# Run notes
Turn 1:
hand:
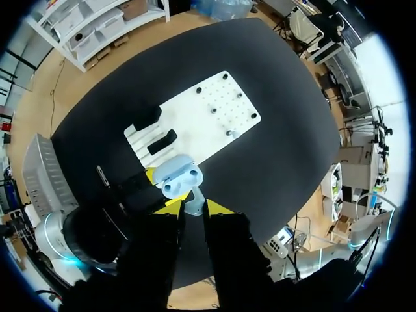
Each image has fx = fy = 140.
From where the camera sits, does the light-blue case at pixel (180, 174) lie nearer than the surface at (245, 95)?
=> yes
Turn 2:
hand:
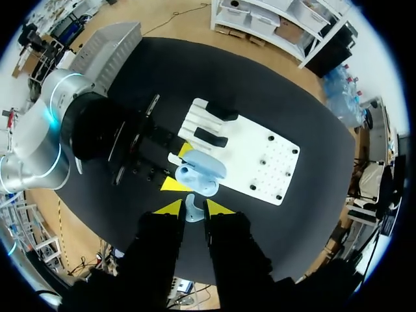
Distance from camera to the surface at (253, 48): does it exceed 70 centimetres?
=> yes
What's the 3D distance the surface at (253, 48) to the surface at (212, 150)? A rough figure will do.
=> Roughly 149 centimetres in a straight line.
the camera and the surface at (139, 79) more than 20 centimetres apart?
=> yes
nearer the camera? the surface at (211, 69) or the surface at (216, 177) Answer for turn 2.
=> The surface at (216, 177) is in front.
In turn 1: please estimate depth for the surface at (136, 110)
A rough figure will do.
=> The depth is 29 centimetres.
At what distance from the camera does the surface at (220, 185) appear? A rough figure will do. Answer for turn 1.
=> I'd say 31 centimetres.
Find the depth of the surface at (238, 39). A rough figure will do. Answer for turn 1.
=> About 32 centimetres.
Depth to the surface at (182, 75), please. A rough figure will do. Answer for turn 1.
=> About 30 centimetres.
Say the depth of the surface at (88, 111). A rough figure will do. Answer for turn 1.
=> It's roughly 27 centimetres from the lens.
